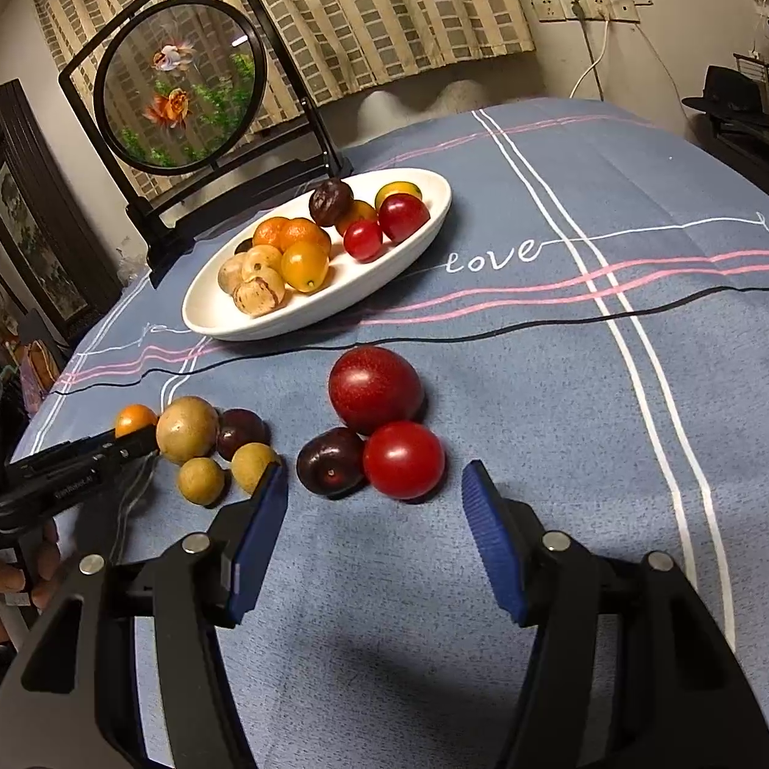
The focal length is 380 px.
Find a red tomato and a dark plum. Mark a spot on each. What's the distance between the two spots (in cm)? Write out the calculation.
Red tomato: pixel (404, 460), depth ≈ 13.5 cm
Dark plum: pixel (330, 462), depth ≈ 15.3 cm
Offset in the image plane ≈ 3.0 cm
Depth offset = 15.3 - 13.5 = 1.8 cm
Total distance = √(offset in the image plane² + depth offset²) = √(3.0² + 1.8²) = 3.5 cm
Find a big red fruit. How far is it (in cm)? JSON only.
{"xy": [375, 388], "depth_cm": 15.2}
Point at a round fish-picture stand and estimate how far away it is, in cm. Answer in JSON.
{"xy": [181, 86], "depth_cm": 36.6}
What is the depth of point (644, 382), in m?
0.13
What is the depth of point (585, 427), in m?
0.14
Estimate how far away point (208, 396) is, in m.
0.25
